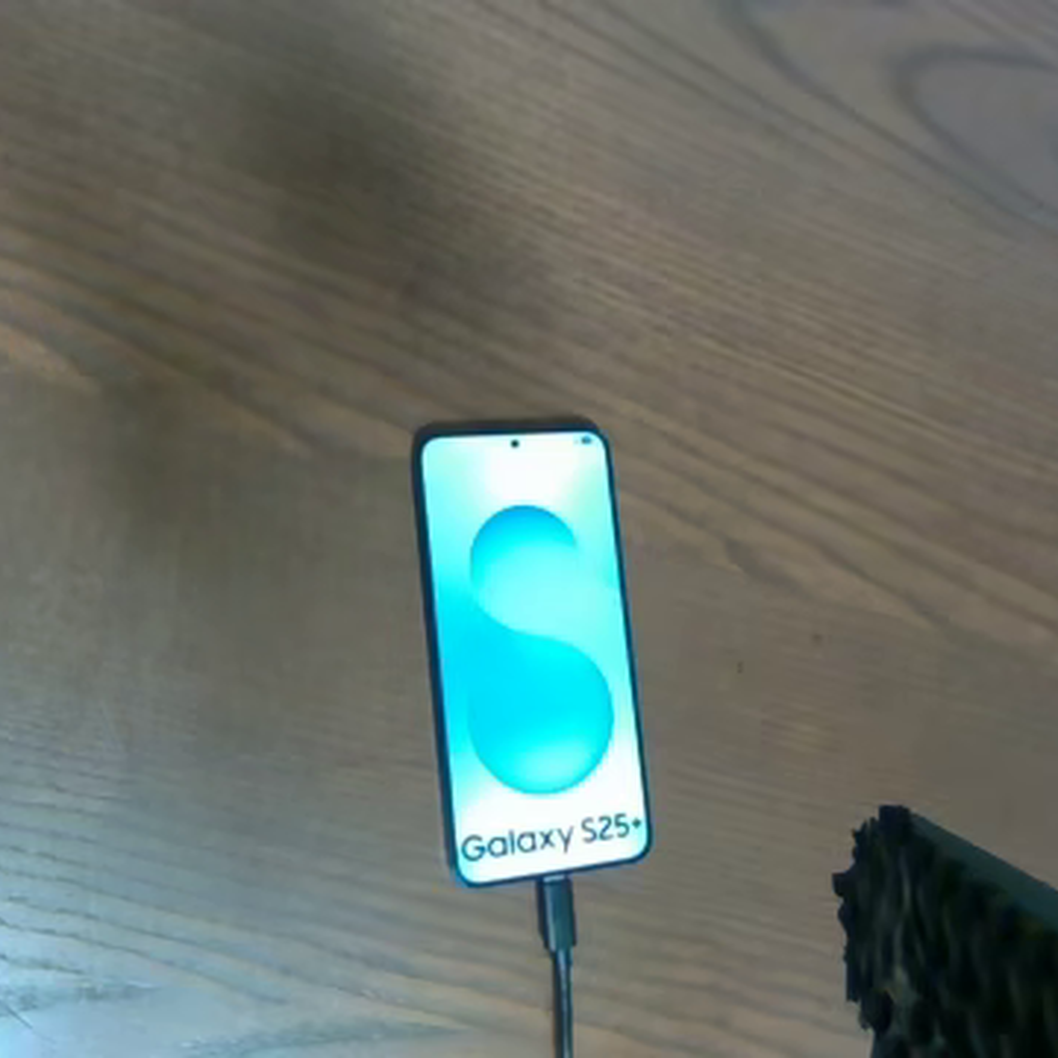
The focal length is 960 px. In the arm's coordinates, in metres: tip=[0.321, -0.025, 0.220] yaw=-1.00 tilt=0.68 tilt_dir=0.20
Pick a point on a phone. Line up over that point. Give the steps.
Phone: at (512, 480)
Spot straight below the gripper: (189, 743)
Gap right in the picture ~ 0.109 m
Gap up in the picture ~ 0.094 m
Picture right, in the arm's axes = (cos(yaw), sin(yaw)) = (cos(-1.00), sin(-1.00)) = (0.540, -0.841)
Picture up, in the arm's axes = (-sin(yaw), cos(yaw)) = (0.841, 0.540)
Move = gap right * picture right + gap up * picture up = 0.109 * (0.540, -0.841) + 0.094 * (0.841, 0.540) = (0.138, -0.041) m
New position = tip + move = (0.321, -0.025) + (0.138, -0.041) = (0.459, -0.066) m
Distance to move = sqrt(0.138**2 + (-0.041)**2) = 0.144 m
Already lined up (within 0.02 m)? 0.144 >= 0.02, so no
